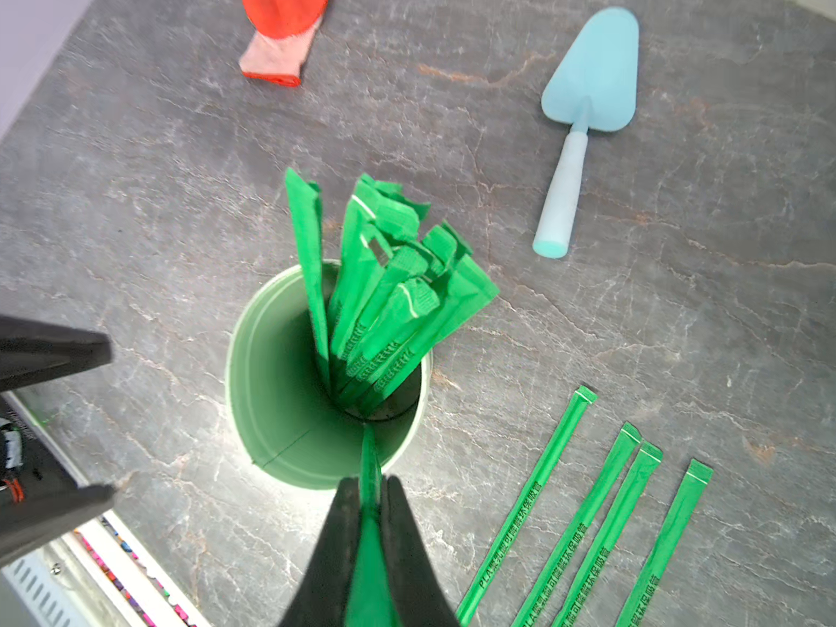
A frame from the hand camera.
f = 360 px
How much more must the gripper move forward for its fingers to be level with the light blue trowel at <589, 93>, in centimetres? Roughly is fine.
It's 29 cm.
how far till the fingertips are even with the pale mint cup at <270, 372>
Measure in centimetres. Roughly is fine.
About 11 cm.
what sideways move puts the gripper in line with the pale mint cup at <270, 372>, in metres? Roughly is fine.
About 0.06 m left, I think.
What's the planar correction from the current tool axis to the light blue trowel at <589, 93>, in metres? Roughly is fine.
Go 0.19 m right and 0.09 m up.
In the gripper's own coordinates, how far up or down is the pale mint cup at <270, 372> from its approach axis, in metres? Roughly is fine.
You'd move 0.05 m down.
